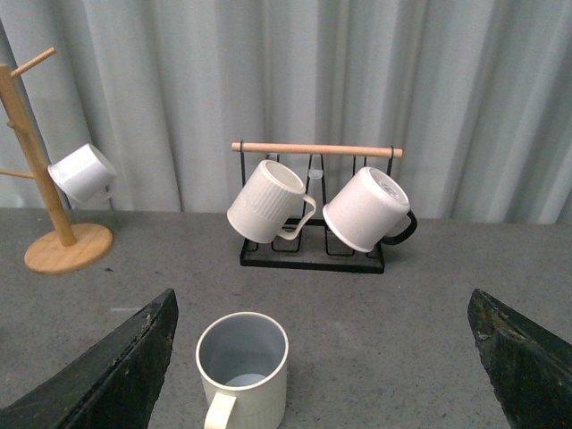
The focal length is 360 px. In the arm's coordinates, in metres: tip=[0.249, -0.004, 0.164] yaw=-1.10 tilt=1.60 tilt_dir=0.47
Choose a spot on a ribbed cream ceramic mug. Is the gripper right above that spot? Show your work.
Ribbed cream ceramic mug: at (242, 361)
Going straight down, the gripper lands: below the picture
Offset right in the picture ≈ -0.054 m
Offset up in the picture ≈ 0.186 m
Picture right, in the arm's axes = (cos(yaw), sin(yaw)) = (cos(-1.10), sin(-1.10)) = (0.454, -0.891)
Picture up, in the arm's axes = (-sin(yaw), cos(yaw)) = (0.891, 0.454)
Move = offset right * picture right + offset up * picture up = -0.054 * (0.454, -0.891) + 0.186 * (0.891, 0.454) = (0.141, 0.133) m
Goal = tip + move = (0.249, -0.004) + (0.141, 0.133) = (0.390, 0.129) m
Distance to move = sqrt(0.141^2 + 0.133^2) = 0.194 m
Lined up (within 0.02 m)? 0.194 >= 0.02, so no
